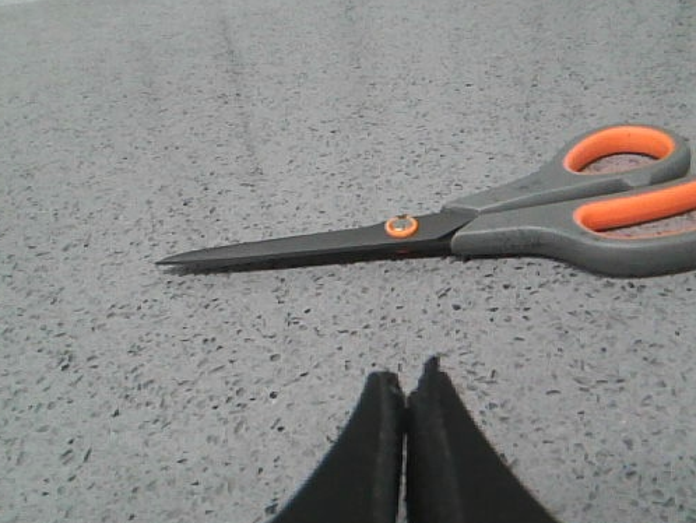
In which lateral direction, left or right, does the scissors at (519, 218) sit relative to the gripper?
right

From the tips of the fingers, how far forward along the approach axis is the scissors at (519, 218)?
4.3 in

